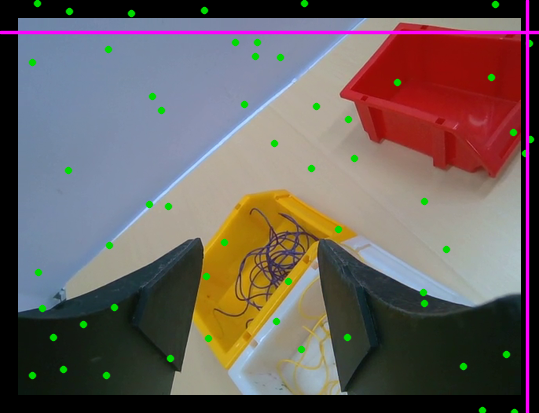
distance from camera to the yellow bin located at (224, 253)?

roughly 365 mm

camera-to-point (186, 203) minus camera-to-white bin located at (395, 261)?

roughly 226 mm

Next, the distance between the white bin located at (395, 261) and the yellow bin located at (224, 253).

roughly 189 mm

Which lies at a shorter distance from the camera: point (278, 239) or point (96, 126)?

point (278, 239)

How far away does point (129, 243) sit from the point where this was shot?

roughly 539 mm

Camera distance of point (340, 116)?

roughly 450 mm

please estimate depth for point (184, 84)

roughly 466 mm

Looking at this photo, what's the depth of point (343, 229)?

roughly 326 mm

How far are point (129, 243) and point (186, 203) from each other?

roughly 131 mm

